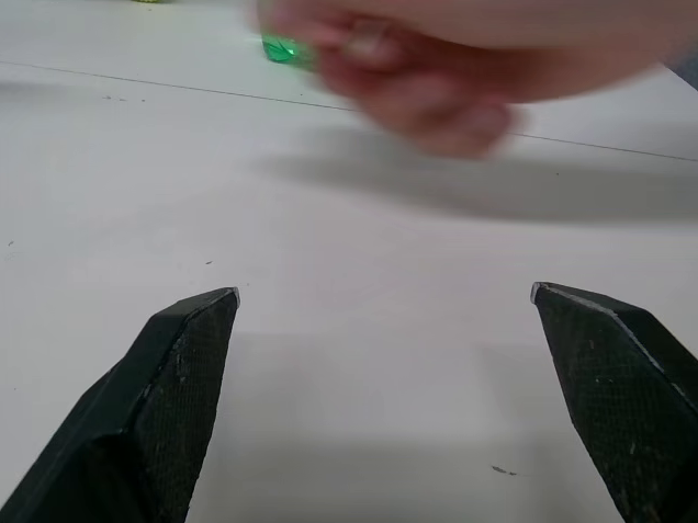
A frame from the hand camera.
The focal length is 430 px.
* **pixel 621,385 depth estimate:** 2.8 inches
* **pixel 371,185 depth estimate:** 8.2 inches
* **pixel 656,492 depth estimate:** 2.5 inches
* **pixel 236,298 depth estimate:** 3.9 inches
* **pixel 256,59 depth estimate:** 12.2 inches
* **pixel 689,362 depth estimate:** 2.6 inches
